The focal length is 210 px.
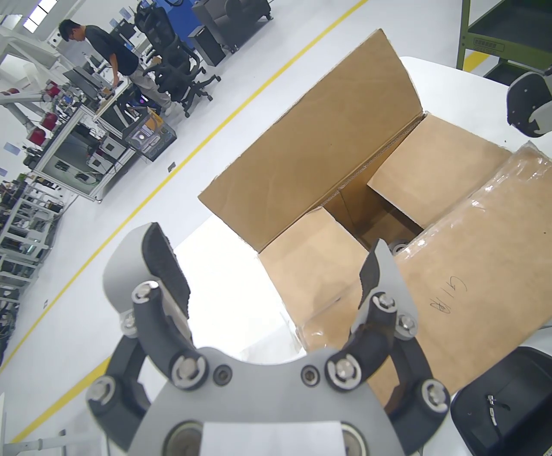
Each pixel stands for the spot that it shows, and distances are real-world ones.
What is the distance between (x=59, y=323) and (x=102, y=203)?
1.61 meters

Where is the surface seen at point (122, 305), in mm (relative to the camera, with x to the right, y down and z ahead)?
(-59, 31, 80)

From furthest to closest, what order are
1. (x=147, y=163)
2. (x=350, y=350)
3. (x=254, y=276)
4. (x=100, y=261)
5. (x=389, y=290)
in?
(x=147, y=163) > (x=100, y=261) > (x=254, y=276) > (x=389, y=290) > (x=350, y=350)

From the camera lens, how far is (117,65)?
2.29m

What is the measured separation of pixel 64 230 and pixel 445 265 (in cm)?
483.2

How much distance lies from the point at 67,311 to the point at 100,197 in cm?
161.8

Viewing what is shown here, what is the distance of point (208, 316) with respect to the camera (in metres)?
0.51

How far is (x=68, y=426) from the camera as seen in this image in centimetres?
146.7

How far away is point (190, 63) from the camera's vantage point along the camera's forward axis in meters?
2.48

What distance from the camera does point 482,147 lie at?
22.0cm

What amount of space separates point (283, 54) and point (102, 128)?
2278 millimetres

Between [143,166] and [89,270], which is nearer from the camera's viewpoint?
[89,270]

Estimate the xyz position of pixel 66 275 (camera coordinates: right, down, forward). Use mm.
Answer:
(-2699, 622, 2575)

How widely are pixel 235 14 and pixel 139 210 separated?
274.7cm

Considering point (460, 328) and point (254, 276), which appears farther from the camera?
point (254, 276)

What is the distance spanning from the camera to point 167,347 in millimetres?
64

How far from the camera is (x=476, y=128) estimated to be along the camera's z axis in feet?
1.21

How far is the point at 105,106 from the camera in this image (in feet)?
7.15

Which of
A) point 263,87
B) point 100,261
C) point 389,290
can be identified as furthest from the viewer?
point 100,261

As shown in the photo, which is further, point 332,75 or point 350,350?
point 332,75

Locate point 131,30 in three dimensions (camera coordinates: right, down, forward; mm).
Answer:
(-2327, -3341, 3151)

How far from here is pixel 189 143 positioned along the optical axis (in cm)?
224.8

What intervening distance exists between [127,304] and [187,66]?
305.6 cm
